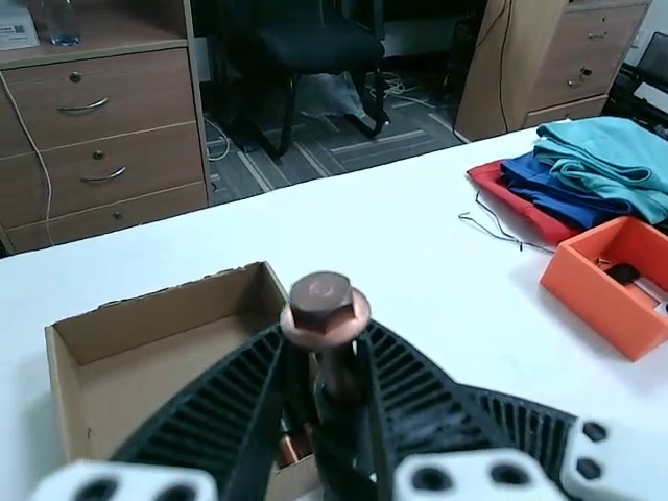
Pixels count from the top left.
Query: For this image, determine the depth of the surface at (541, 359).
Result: Roughly 384 millimeters from the viewpoint.
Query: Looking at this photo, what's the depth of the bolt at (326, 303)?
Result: The camera is 113 millimeters from the bolt at (326, 303).
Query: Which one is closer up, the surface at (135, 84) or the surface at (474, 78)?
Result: The surface at (135, 84) is in front.
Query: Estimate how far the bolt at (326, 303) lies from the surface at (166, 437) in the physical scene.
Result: Estimated: 45 millimeters.
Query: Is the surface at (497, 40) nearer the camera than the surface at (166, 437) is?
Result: no
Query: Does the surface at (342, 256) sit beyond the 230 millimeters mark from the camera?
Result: yes
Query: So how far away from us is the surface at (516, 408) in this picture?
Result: The camera is 139 millimeters from the surface at (516, 408).
